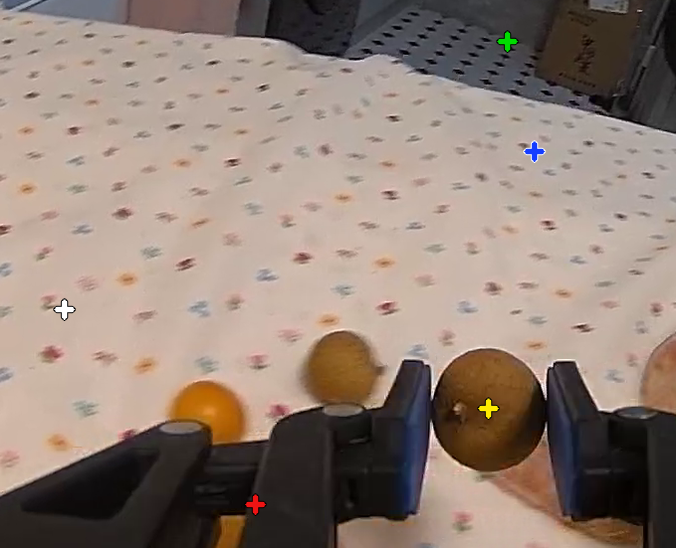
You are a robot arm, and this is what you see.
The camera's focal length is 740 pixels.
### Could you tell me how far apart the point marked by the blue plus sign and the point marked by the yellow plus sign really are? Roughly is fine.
That's roughly 35 cm.

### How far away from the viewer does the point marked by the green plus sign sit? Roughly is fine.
Around 265 cm.

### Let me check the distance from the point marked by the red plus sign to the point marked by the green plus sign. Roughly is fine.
Best guess: 280 cm.

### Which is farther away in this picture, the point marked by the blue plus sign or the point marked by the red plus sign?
Looks like the point marked by the blue plus sign.

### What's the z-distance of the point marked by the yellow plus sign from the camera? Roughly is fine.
Its depth is about 14 cm.

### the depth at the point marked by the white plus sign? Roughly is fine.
It's roughly 27 cm from the lens.

